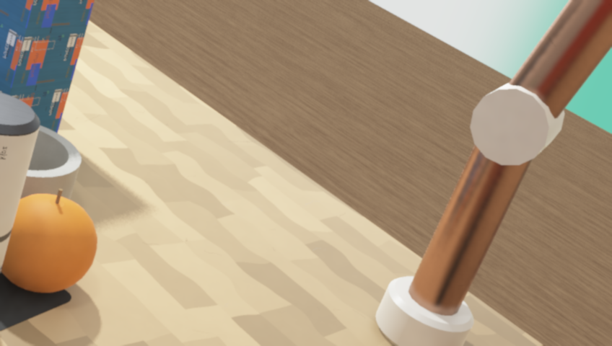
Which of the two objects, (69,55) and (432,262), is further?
(69,55)

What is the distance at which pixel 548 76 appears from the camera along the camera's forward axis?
0.660m

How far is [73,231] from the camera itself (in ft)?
2.024

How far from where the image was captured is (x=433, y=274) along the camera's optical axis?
0.728m

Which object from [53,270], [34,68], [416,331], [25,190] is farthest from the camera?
[34,68]

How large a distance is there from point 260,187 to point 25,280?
340 millimetres

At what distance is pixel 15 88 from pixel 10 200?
0.830 ft

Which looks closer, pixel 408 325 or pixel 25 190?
pixel 25 190

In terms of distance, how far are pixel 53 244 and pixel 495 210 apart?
12.34 inches

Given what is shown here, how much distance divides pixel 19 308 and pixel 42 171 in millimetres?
114

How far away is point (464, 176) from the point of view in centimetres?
70.9

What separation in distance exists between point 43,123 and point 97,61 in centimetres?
24.2

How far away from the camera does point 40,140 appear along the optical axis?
0.750 metres

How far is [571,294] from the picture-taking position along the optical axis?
2848 mm

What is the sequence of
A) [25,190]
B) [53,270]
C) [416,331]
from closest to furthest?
[53,270], [25,190], [416,331]

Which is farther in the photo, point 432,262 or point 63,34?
point 63,34

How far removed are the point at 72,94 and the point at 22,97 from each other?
16.2 cm

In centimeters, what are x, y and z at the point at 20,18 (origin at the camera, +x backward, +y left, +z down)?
(-76.7, 22.8, -12.4)

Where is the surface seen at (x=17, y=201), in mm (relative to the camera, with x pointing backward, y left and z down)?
(-572, 171, 17)

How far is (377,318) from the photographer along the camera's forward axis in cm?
75.6

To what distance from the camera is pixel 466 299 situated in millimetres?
859

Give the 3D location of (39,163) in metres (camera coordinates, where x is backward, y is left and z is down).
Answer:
(-0.756, 0.210, -0.008)

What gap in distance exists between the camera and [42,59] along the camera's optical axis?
800 millimetres
